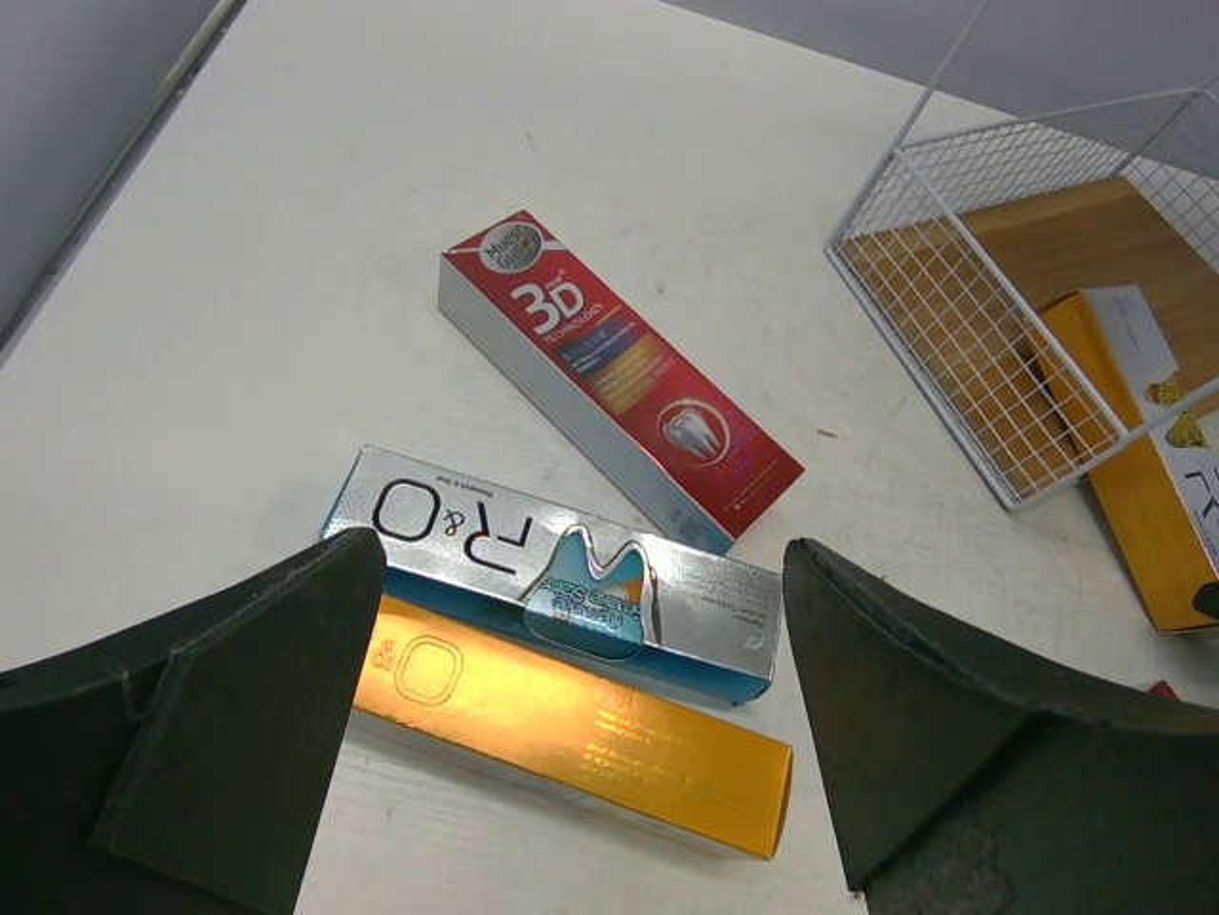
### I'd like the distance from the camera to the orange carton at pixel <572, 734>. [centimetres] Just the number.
26.1

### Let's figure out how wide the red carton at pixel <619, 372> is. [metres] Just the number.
0.066

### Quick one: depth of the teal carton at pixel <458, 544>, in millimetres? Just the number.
292

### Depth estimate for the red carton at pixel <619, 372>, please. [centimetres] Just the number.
34.6

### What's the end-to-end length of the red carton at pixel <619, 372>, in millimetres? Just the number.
191

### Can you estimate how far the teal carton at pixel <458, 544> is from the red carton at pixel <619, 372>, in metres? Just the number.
0.111

